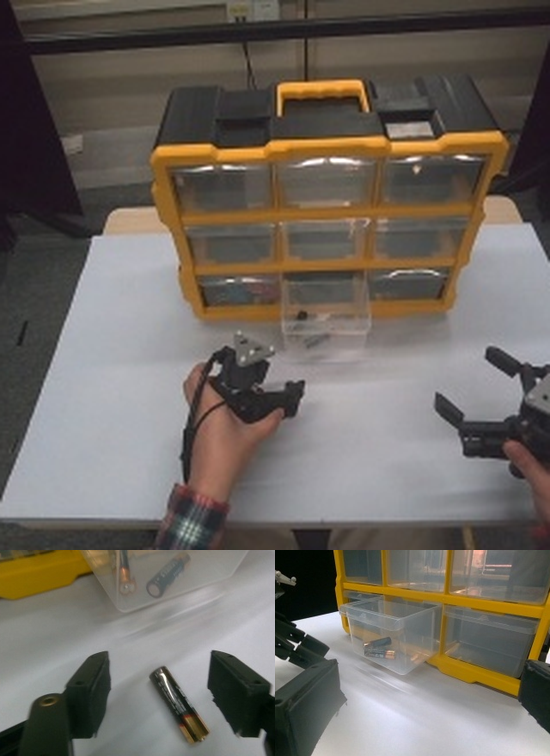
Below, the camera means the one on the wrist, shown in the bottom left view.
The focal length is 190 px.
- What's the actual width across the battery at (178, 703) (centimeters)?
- Approximately 1.2 cm
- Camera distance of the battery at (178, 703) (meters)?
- Approximately 0.115 m
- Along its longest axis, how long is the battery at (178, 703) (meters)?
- Approximately 0.050 m
